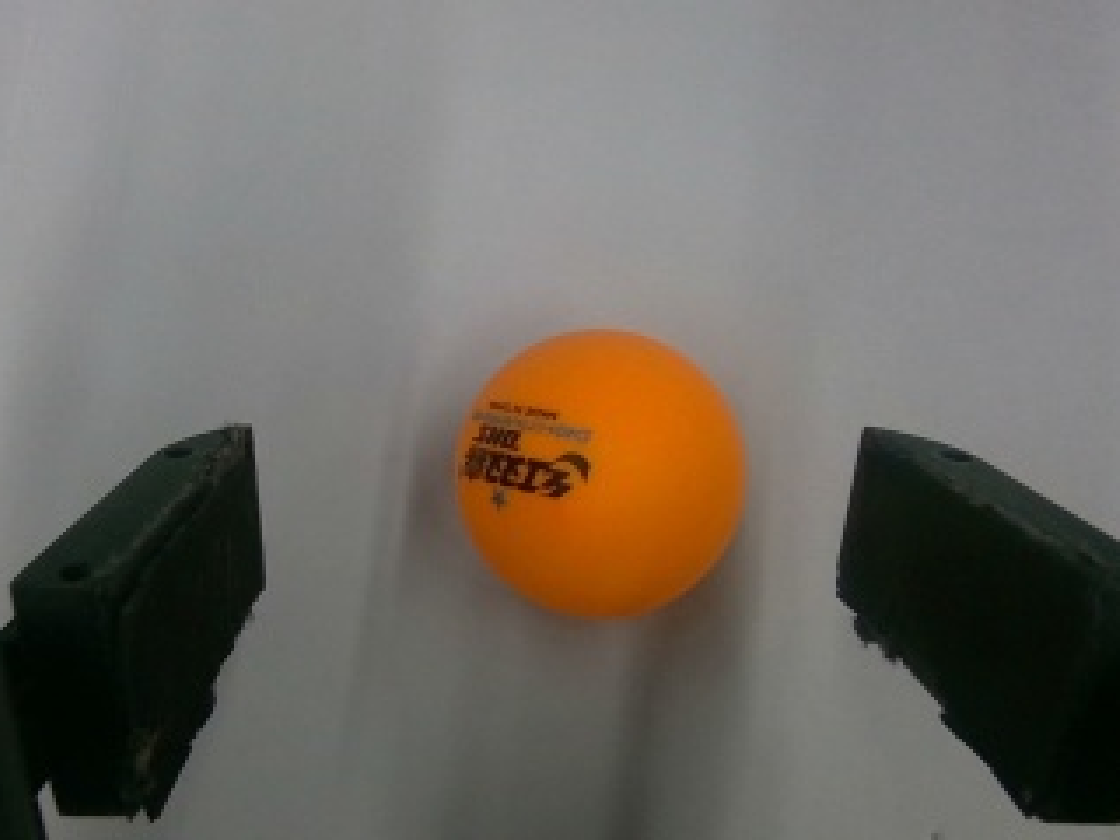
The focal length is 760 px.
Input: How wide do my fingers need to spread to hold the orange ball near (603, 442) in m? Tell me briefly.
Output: About 0.038 m, judging by the image.
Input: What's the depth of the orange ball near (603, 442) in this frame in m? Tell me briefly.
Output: Estimated at 0.092 m.
